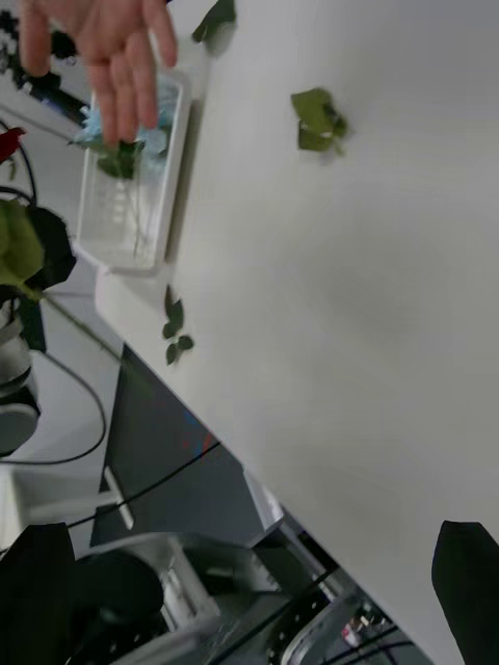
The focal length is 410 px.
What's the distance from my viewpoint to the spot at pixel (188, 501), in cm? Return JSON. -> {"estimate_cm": 213.2}
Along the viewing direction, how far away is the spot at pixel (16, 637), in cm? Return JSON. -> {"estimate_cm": 7.9}
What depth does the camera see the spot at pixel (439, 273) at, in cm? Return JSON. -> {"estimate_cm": 37.2}
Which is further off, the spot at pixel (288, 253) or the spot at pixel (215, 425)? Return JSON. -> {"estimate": "spot at pixel (215, 425)"}
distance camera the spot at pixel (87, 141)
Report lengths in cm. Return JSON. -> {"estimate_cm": 76.5}
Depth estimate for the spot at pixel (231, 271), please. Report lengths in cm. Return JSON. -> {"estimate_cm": 63.7}
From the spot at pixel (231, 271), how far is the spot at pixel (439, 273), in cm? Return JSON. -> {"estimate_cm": 33.3}
